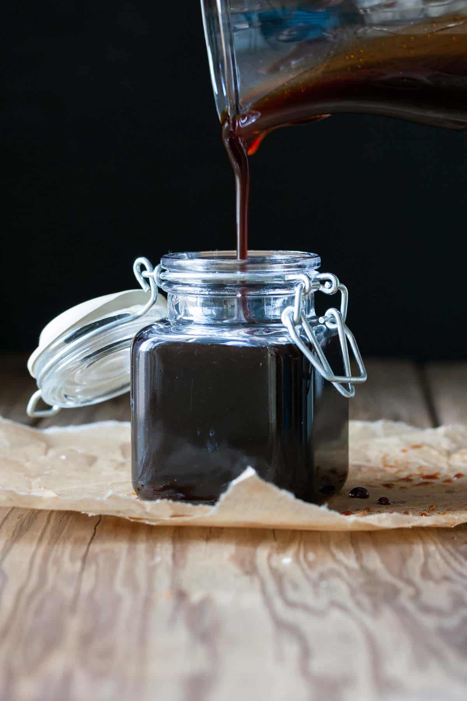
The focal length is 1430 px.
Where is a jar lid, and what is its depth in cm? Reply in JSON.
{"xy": [93, 347], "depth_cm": 56.5}
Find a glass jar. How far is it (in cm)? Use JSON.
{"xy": [215, 371], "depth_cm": 51.6}
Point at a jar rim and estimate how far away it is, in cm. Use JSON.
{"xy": [241, 266], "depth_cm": 53.2}
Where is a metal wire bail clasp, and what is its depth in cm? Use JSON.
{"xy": [330, 322], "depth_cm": 56.4}
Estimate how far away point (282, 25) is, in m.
0.518
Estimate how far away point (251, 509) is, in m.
0.489
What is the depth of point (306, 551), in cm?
49.4
